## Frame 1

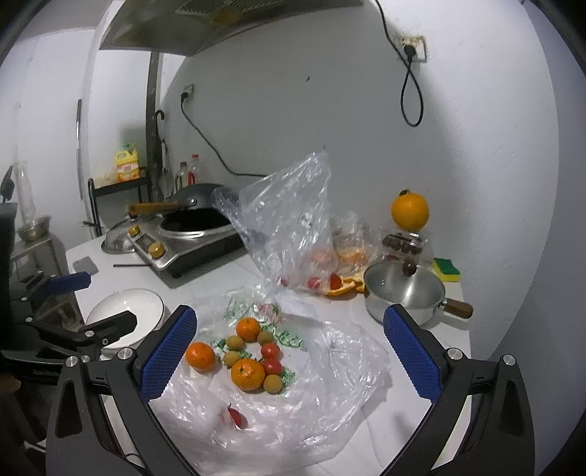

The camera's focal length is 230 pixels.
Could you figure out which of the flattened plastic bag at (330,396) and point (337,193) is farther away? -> Point (337,193) is the more distant one.
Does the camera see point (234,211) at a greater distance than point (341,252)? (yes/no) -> yes
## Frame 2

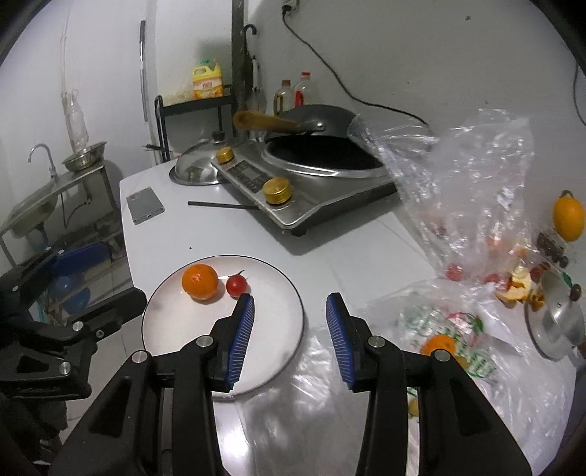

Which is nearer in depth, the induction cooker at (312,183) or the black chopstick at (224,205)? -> The induction cooker is nearer the lens.
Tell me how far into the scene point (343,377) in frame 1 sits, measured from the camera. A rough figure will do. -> I'd estimate 233 mm.
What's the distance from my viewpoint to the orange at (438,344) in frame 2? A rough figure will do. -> It's about 179 mm away.
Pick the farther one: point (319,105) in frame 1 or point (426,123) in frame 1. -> Point (319,105) in frame 1 is the more distant one.
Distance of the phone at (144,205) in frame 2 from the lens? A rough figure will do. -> Depth: 439 mm.
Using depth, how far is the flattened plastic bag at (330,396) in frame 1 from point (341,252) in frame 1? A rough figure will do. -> Roughly 339 mm.
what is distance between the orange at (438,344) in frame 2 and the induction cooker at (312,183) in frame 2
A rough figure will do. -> My estimate is 285 mm.
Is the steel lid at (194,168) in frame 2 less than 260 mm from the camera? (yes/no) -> no
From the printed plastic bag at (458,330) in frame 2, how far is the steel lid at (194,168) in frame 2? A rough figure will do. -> Somewhere around 679 mm.
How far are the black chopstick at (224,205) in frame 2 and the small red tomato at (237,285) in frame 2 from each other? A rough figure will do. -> The distance is about 235 mm.
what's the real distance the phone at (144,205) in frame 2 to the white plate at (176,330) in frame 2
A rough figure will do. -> It's about 350 mm.
